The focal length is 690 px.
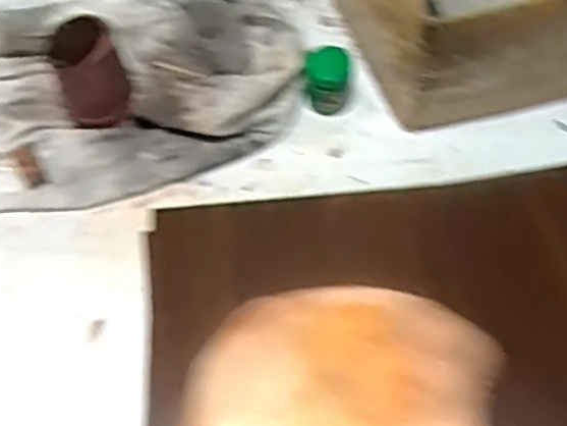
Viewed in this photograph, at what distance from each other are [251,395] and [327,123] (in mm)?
321

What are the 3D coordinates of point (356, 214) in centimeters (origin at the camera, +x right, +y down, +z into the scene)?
(5.0, 0.1, 47.5)

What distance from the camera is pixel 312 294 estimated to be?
352 millimetres

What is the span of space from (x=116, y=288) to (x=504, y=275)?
0.276m

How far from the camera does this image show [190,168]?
22.57 inches

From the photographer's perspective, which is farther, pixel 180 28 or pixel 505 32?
pixel 180 28

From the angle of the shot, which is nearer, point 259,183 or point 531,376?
point 531,376

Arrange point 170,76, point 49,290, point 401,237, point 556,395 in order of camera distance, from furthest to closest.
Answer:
1. point 170,76
2. point 49,290
3. point 401,237
4. point 556,395

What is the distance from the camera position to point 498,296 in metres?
0.443

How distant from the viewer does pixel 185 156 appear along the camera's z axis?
57.4 cm

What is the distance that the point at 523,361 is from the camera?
16.66 inches

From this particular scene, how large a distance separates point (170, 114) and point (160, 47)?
0.079 metres

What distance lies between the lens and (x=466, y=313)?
1.460 ft

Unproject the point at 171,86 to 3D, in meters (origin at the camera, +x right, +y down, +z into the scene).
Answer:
(-0.090, -0.102, 0.565)

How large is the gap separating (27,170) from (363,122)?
0.278m

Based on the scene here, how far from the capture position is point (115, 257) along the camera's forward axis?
21.00 inches

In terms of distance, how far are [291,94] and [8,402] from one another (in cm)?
32.3

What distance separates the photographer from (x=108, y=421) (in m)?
0.463

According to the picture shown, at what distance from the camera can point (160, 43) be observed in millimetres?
611

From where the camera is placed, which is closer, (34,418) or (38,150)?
(34,418)

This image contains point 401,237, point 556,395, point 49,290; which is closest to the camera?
point 556,395

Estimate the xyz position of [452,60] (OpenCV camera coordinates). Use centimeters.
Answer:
(12.8, -11.5, 51.9)

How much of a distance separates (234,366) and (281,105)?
30.5 centimetres
